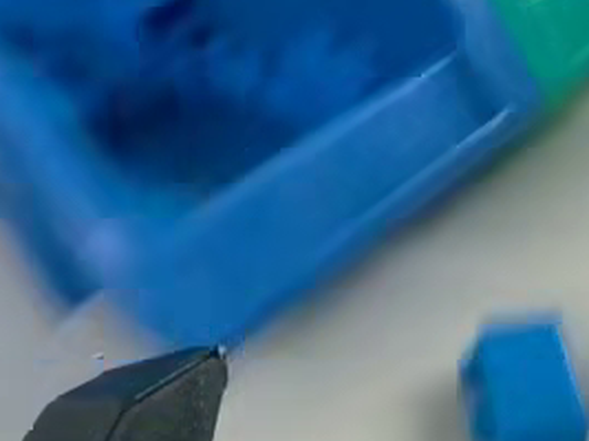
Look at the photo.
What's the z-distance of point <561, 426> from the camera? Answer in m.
0.169 meters
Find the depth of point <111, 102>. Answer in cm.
29.1 centimeters
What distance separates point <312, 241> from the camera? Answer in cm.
19.7 centimeters
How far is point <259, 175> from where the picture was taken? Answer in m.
0.197 meters
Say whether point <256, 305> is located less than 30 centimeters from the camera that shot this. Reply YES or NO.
YES
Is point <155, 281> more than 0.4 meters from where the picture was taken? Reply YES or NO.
NO
